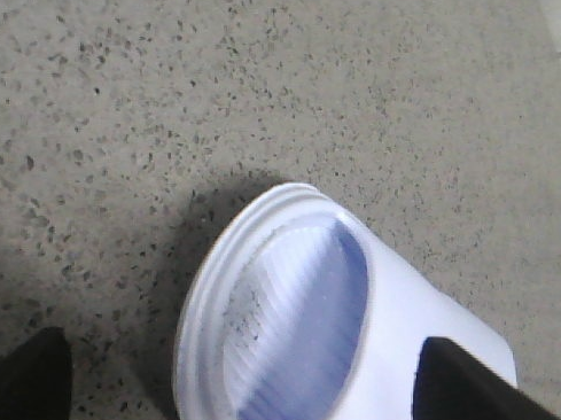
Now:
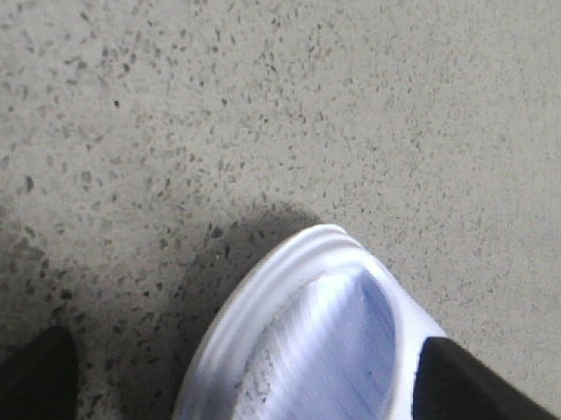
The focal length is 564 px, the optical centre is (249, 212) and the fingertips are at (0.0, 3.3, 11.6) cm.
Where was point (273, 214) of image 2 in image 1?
[251, 180]
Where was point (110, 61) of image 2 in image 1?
[87, 55]
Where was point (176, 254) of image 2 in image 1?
[165, 218]
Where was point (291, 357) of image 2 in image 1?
[278, 301]
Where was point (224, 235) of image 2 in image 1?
[207, 201]
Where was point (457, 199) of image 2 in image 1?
[430, 159]
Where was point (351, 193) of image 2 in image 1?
[323, 158]
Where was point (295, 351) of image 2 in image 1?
[281, 296]
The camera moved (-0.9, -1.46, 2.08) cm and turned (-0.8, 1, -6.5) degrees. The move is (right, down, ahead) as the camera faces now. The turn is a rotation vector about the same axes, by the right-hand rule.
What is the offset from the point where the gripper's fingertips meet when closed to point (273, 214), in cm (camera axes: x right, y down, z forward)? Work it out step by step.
In image 1: (251, 180)
Lens distortion: small
Corrected for the turn = (251, 180) rotated by (0.8, -1, 6.5) degrees = (245, 172)
Shift in y = 172 − 214 = -42 px
Pixels from centre = 172 − 212 = -40 px
Depth = (focal length × move down − pixels from centre × move ahead) ÷ shift = (564 × (-1.46) − (-40) × 2.08) ÷ (-42) = (-823.44 − (-83.2)) ÷ (-42) = -740.24 ÷ (-42) = 17.6 cm
Right of the camera = (x − centre x) × depth ÷ focal length = (273 − 249) × 17.6 ÷ 564 = 0.7 cm
Down from the camera = (y − centre y) × depth ÷ focal length = (214 − 212) × 17.6 ÷ 564 = 0.1 cm
From the fingertips = (right, down, depth) − fingertips = (0.7, 0.1, 17.6) − (0.0, 3.3, 11.6) = (0.7, -3.2, 6.0) cm
Between the fingers? no
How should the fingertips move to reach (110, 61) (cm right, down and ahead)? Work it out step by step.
In image 1: (87, 55)
Lens distortion: small
Corrected for the turn = (87, 55) rotated by (0.8, -1, 6.5) degrees = (95, 28)
Shift in y = 28 − 61 = -33 px
Pixels from centre = 28 − 212 = -184 px
Depth = (focal length × move down − pixels from centre × move ahead) ÷ shift = (564 × (-1.46) − (-184) × 2.08) ÷ (-33) = (-823.44 − (-382.72)) ÷ (-33) = -440.72 ÷ (-33) = 13.4 cm
Right of the camera = (x − centre x) × depth ÷ focal length = (110 − 249) × 13.4 ÷ 564 = -3.3 cm
Down from the camera = (y − centre y) × depth ÷ focal length = (61 − 212) × 13.4 ÷ 564 = -3.6 cm
From the fingertips = (right, down, depth) − fingertips = (-3.3, -3.6, 13.4) − (0.0, 3.3, 11.6) = (-3.3, -6.9, 1.8) cm
Between the fingers? no
